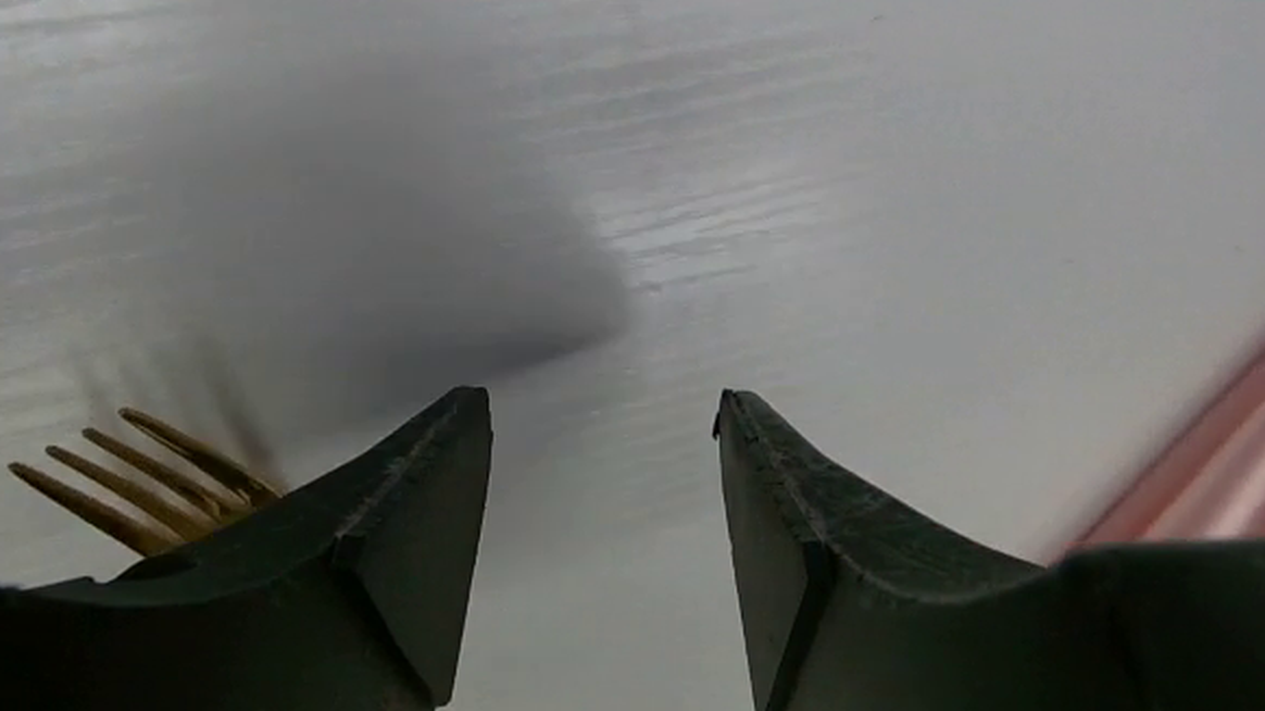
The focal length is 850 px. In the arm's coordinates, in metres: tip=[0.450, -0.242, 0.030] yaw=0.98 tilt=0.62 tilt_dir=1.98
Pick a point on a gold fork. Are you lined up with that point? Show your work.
Gold fork: at (227, 492)
Where the gripper would land if lowered vertically: (581, 374)
Error right in the image: about -0.063 m
Error up in the image: about -0.011 m
Image right, in the arm's axes = (cos(yaw), sin(yaw)) = (cos(0.98), sin(0.98)) = (0.557, 0.830)
Image up, in the arm's axes = (-sin(yaw), cos(yaw)) = (-0.830, 0.557)
Move = error right * image right + error up * image up = -0.063 * (0.557, 0.830) + (-0.011) * (-0.830, 0.557) = (-0.026, -0.058) m
Target = tip + move = (0.450, -0.242) + (-0.026, -0.058) = (0.424, -0.300) m
Distance to move = sqrt((-0.026)^2 + (-0.058)^2) = 0.064 m
Lined up (within 0.02 m)? 0.064 >= 0.02, so no
